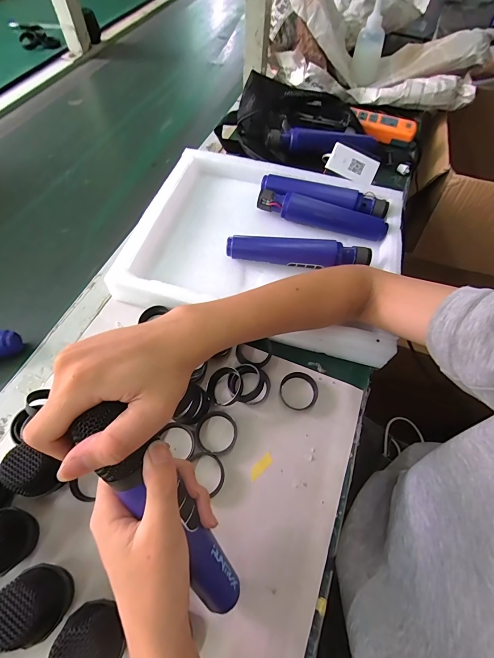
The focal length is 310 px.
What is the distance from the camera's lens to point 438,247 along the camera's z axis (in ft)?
2.159

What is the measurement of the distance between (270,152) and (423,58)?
1.463 feet

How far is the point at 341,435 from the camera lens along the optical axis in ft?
1.119

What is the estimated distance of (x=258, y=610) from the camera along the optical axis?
0.269m

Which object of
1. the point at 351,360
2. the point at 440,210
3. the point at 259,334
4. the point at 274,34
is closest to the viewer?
the point at 259,334

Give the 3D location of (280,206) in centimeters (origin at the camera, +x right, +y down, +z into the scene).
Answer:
(4.9, -17.9, 45.4)

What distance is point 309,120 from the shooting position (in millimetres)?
592

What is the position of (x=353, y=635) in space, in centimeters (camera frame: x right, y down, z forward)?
(9.7, 27.8, 28.3)

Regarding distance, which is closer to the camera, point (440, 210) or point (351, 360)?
point (351, 360)

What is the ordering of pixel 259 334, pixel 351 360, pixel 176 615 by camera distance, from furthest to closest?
pixel 351 360 > pixel 259 334 > pixel 176 615

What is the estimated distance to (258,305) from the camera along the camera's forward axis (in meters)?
0.281

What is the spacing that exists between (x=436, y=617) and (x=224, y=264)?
0.433 m

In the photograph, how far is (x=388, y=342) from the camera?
35.8 cm

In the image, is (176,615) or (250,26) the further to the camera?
(250,26)

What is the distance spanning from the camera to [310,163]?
1.855ft

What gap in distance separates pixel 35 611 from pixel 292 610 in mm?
202

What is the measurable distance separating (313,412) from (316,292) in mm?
140

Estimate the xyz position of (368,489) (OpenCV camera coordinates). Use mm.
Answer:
(169, 223, 431)

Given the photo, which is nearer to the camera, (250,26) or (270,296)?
(270,296)

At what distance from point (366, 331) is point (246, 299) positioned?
163 mm

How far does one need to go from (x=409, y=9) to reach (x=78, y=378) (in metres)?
1.268

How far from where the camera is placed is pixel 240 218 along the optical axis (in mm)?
476

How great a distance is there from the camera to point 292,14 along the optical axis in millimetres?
670
